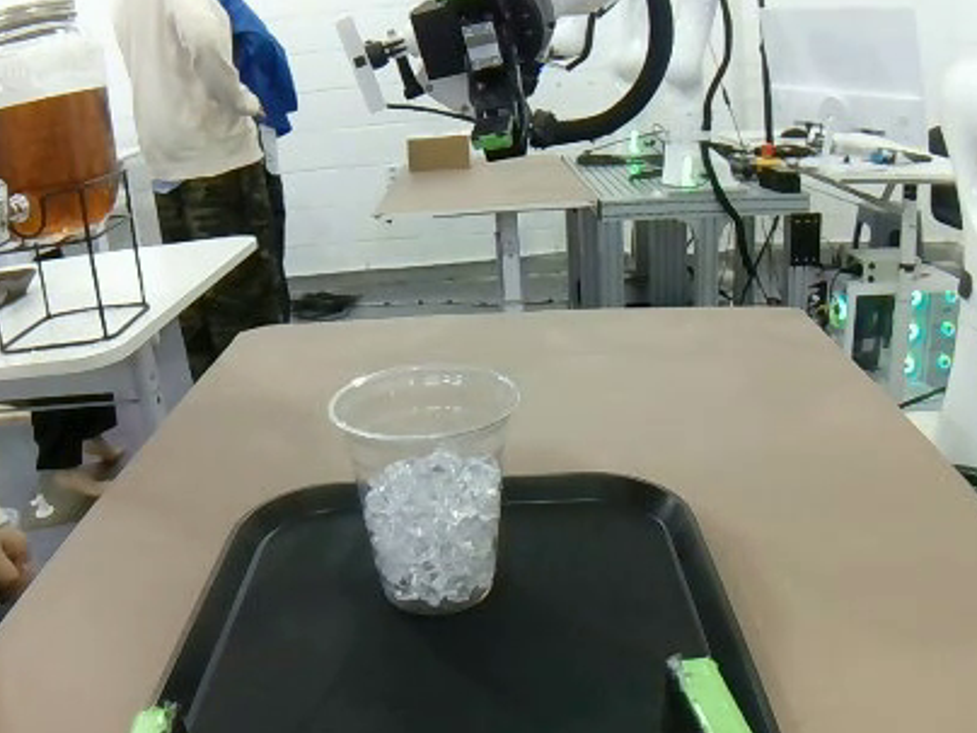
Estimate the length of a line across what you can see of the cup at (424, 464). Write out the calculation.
True span ≈ 12.7 cm
Opposite edges: (424, 366), (424, 613)
Span in the image = 613 − 366 = 247 px
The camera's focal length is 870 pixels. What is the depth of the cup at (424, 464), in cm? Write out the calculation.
Distance = focal length × true span / span in the image = 870 × 12.7 / 247 = 44.7 cm
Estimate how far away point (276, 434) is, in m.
0.654
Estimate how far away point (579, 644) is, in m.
0.409
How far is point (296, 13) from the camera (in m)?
3.567
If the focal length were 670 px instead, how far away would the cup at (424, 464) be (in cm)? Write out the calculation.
Distance = focal length × true span / span in the image = 670 × 12.7 / 247 = 34.4 cm
